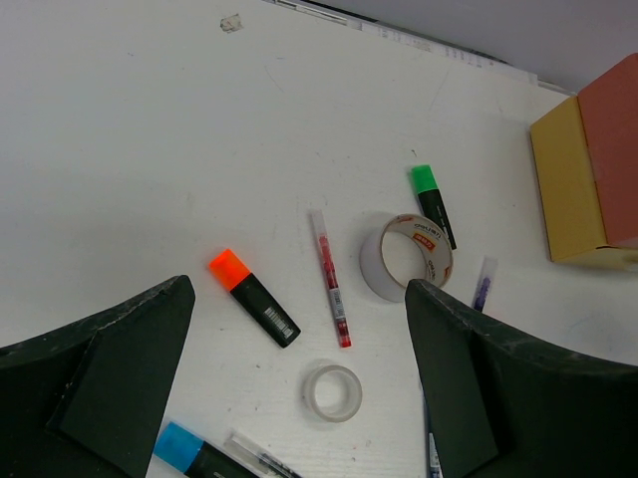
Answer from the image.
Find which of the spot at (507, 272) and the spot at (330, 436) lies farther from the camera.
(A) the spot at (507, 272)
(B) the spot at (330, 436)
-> A
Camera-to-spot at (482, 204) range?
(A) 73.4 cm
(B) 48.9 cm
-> B
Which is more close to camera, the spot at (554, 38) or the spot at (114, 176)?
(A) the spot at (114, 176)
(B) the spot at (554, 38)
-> A
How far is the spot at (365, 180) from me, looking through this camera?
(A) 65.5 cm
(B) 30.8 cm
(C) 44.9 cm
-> C
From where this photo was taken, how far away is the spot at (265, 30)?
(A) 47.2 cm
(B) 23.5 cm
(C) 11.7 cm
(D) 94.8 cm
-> A
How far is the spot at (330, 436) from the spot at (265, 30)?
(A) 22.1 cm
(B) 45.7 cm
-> B
